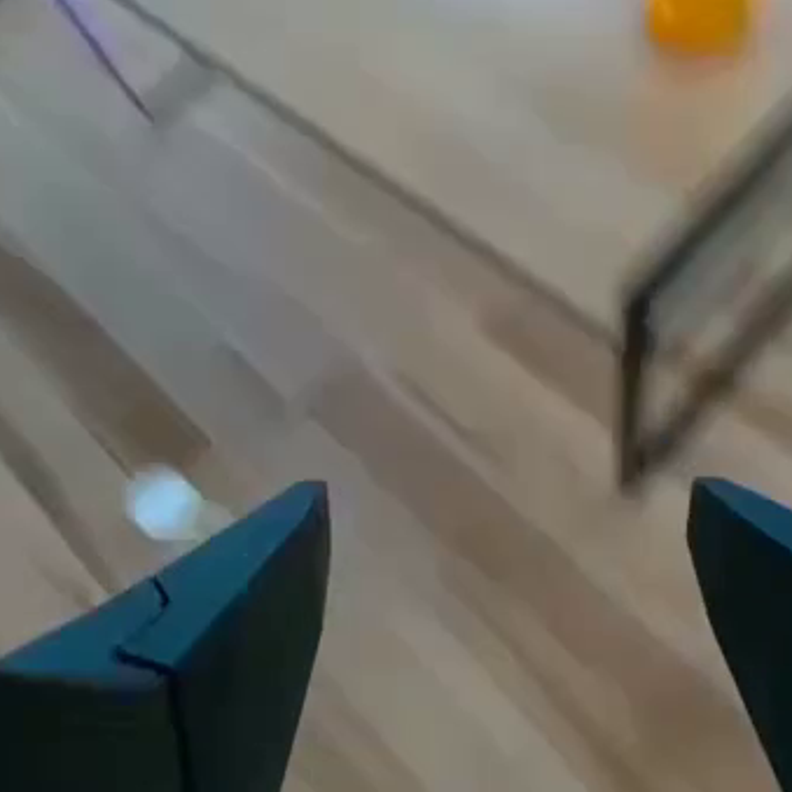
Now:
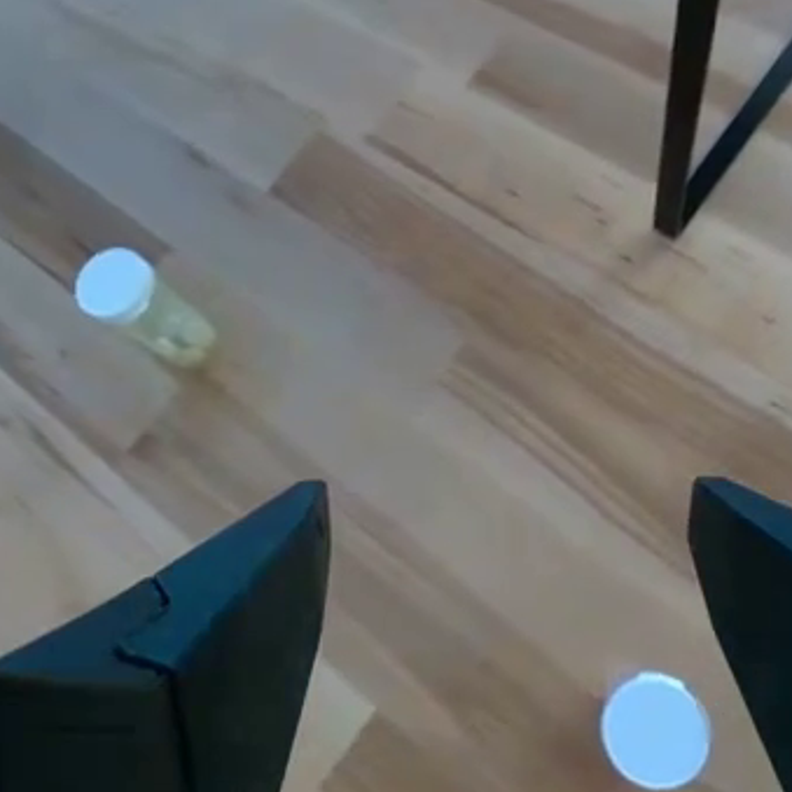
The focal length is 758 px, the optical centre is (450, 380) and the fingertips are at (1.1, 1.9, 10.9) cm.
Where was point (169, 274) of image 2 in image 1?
[208, 467]
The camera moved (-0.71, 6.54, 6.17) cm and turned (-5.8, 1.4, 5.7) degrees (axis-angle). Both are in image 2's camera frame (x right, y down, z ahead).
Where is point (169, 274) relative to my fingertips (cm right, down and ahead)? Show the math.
In image 1: (208, 467)
Lens distortion: small
With the camera's turn undone = (208, 467) rotated by (5.8, -1.4, -5.7) degrees = (196, 415)
Disparity in y = 415 - 274 = 141 px
Pixels from centre = 415 - 380 = 35 px
Depth = (focal length · move down - pixels from centre · move ahead) / disparity = (758 · 6.54 - 35 · 6.17) / 141 = (4957.32 - 215.95) / 141 = 4741.37 / 141 = 33.6 cm
Right of the camera = (x - centre x) · depth / focal length = (169 - 450) · 33.6 / 758 = -12.5 cm
Down from the camera = (y - centre y) · depth / focal length = (274 - 380) · 33.6 / 758 = -4.7 cm
From the fingertips = (right, down, depth) - fingertips = (-12.5, -4.7, 33.6) - (1.1, 1.9, 10.9) = (-13.6, -6.6, 22.7) cm
Would the fingertips close on that exact spot? no
